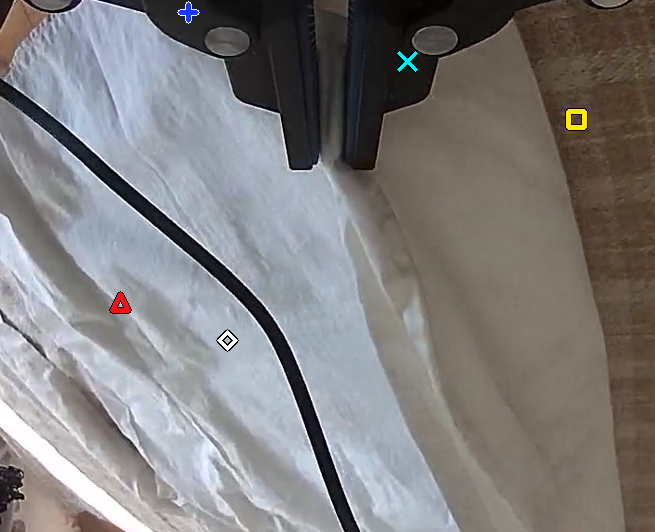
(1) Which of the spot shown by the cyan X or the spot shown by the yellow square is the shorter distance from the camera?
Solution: the spot shown by the cyan X
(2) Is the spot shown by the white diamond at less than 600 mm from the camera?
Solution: yes
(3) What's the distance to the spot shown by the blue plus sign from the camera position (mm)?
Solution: 72 mm
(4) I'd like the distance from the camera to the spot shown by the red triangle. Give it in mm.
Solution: 318 mm
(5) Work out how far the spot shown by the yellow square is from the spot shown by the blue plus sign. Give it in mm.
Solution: 125 mm
